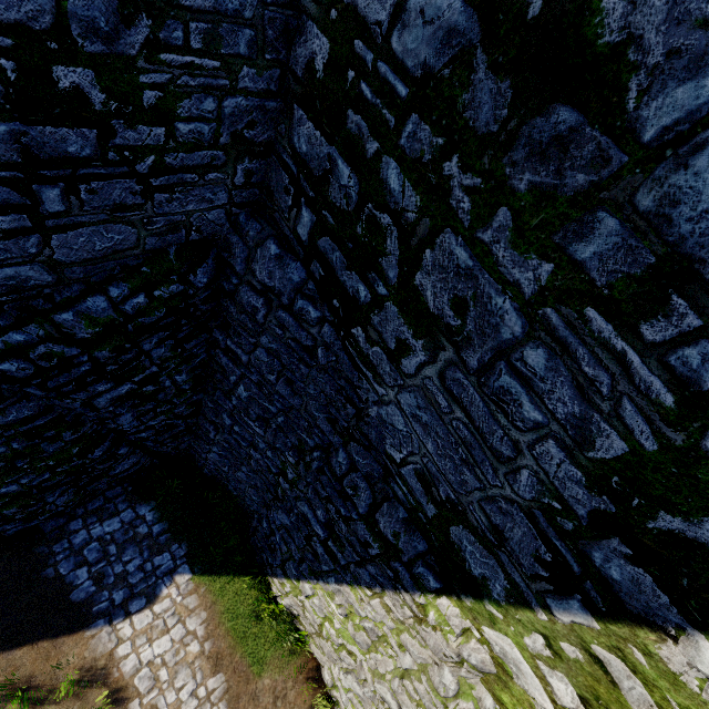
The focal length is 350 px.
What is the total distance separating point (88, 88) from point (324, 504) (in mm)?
6084

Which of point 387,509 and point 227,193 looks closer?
point 227,193

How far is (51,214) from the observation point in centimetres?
362

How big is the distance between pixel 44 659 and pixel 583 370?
1046cm

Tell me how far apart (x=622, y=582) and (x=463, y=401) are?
1.85 meters

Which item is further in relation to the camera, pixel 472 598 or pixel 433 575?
pixel 433 575

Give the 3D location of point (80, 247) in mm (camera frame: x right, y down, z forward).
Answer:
(-3181, -1240, 4113)

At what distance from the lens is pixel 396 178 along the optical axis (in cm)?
315

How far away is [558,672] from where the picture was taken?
3.80 metres

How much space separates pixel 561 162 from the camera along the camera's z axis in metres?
2.17

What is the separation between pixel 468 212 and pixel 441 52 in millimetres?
1076

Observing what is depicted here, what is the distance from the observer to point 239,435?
7.34 m

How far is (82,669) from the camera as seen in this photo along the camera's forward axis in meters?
6.95

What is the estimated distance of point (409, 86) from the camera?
2.75 m

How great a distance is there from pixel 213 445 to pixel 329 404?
4.02 meters

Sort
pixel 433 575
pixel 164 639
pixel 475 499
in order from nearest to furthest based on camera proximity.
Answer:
1. pixel 475 499
2. pixel 433 575
3. pixel 164 639

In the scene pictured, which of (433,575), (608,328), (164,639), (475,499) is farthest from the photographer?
(164,639)

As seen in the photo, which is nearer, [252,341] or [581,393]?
[581,393]

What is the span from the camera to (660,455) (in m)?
2.32

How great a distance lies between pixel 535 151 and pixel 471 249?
2.52ft

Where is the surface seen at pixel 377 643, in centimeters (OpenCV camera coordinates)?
(41, 527, 647)

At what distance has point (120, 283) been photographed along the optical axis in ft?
15.3

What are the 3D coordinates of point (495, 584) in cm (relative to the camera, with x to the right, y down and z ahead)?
(163, 265, 409)
